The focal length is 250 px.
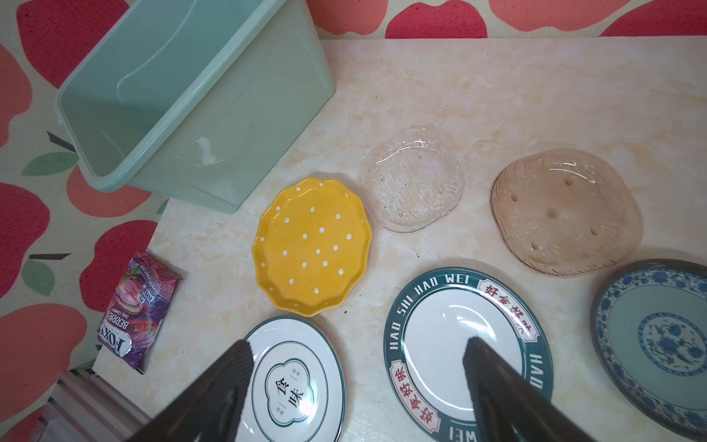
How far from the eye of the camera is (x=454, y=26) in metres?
0.426

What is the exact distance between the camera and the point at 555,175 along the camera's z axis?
325mm

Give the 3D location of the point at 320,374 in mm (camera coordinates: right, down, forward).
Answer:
(-51, 209, 337)

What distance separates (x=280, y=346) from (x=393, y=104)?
404mm

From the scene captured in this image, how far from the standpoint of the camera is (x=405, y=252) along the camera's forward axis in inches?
13.93

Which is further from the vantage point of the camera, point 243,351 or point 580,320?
point 580,320

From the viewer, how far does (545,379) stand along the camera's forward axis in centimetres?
26.1

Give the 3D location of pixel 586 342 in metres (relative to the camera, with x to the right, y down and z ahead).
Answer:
(0.253, 0.137, 0.273)

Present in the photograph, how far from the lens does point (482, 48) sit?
1.341ft

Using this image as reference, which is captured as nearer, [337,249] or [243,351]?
[243,351]

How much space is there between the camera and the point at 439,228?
0.350 m

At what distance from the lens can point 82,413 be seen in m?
0.429

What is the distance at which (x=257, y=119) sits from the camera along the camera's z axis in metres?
0.373

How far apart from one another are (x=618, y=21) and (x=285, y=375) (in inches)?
26.23

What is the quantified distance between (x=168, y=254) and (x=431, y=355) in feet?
1.628

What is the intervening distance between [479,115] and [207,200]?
1.467 ft

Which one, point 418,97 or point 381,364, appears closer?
point 381,364
